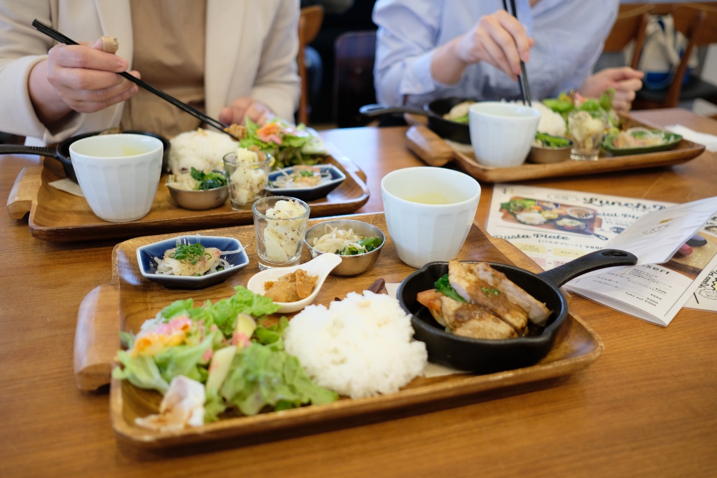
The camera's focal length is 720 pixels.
What is the depth value of the white ceramic cup of tea at [429, 212] in m? 0.594 m
How far back from the lens is the cast iron skillet at [499, 348] in m? 0.482 m
Depth estimate for the white ceramic spoon, please. [m] 0.600 m
